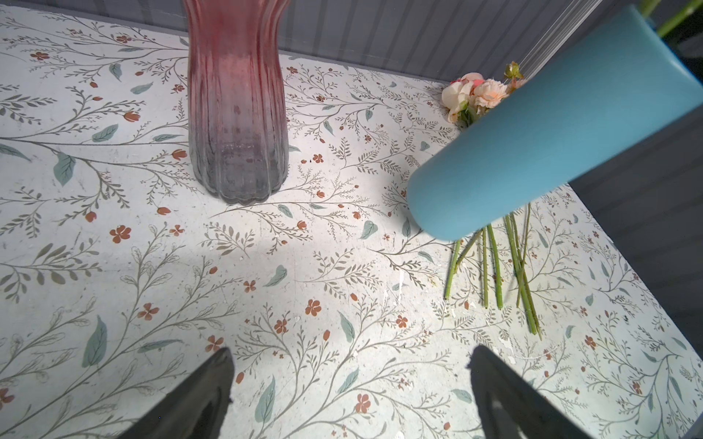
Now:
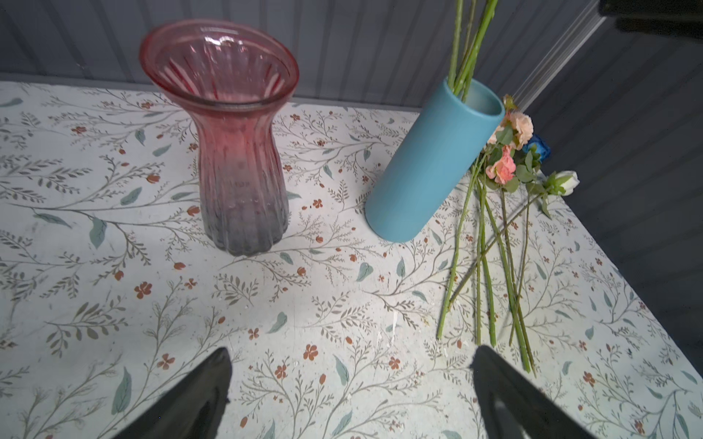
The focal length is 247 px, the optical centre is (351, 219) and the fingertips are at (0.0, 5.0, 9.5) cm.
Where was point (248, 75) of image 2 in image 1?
out of view
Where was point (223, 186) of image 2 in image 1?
[218, 113]
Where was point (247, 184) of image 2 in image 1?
[246, 113]
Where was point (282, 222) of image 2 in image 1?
[282, 170]
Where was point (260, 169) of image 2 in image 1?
[263, 94]
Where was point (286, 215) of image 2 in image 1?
[286, 165]
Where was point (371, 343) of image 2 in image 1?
[378, 301]
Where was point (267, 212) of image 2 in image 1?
[267, 151]
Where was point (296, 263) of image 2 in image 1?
[296, 217]
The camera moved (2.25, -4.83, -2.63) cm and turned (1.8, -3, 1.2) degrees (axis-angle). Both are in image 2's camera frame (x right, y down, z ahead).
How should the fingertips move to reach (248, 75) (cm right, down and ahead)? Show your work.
In image 1: out of view, so can't triangulate
Depth ≈ 20.9 cm
Right of the camera ≈ -8.7 cm
Down from the camera ≈ -11.5 cm
From the fingertips = (right, down, depth) − fingertips = (-8.7, -11.5, 20.9) − (0.0, 5.0, 9.5) = (-8.7, -16.5, 11.4) cm
Would closing now pinch that exact spot? no
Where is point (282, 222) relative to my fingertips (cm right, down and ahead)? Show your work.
In image 1: (282, 170)
Lens distortion: small
Without the rotation = (282, 170) rotated by (-1.8, 3, -1.2) degrees = (295, 180)
Disparity in y = 180 − 222 = -42 px
Pixels from centre = 180 − 219 = -39 px
Depth = (focal length × move down − pixels from centre × move ahead) ÷ disparity = (247 × (-4.83) − (-39) × (-2.63)) ÷ (-42) = (-1193.01 − 102.57) ÷ (-42) = -1295.58 ÷ (-42) = 30.8 cm
Right of the camera = (x − centre x) × depth ÷ focal length = (282 − 351) × 30.8 ÷ 247 = -8.6 cm
Down from the camera = (y − centre y) × depth ÷ focal length = (222 − 219) × 30.8 ÷ 247 = 0.4 cm
From the fingertips = (right, down, depth) − fingertips = (-8.6, 0.4, 30.8) − (0.0, 5.0, 9.5) = (-8.6, -4.6, 21.3) cm
Would closing now pinch that exact spot? no
